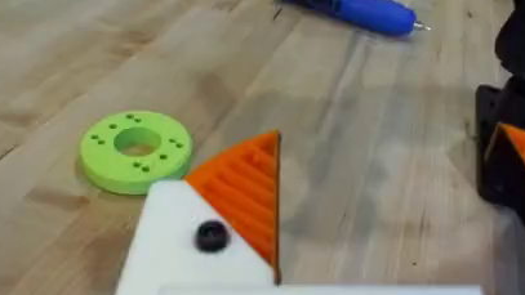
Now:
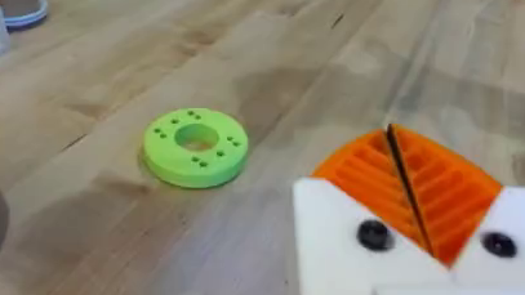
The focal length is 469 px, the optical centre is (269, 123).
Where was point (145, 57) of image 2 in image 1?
[77, 60]
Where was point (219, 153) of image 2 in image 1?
[162, 157]
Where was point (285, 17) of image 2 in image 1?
[224, 12]
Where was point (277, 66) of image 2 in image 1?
[219, 62]
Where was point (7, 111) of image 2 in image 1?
out of view
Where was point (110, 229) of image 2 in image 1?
[48, 246]
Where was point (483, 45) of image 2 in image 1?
[418, 33]
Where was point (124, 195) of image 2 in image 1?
[62, 208]
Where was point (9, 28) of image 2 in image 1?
out of view
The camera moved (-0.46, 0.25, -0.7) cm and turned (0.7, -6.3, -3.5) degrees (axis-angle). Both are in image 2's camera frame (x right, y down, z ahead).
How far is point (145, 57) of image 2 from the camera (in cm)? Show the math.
Match in image 1: (77, 60)
Lens distortion: small
With the camera's turn undone = (77, 60) rotated by (-0.7, 6.3, 3.5) degrees = (139, 58)
Parallax in x = 139 − 145 = -6 px, too small to triangulate
Estimated depth ≈ 53.2 cm
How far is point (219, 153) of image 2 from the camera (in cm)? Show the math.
Match in image 1: (162, 157)
Lens distortion: small
With the camera's turn undone = (162, 157) rotated by (-0.7, 6.3, 3.5) degrees = (213, 157)
Parallax in x = 213 − 219 = -6 px, too small to triangulate
Estimated depth ≈ 39.4 cm
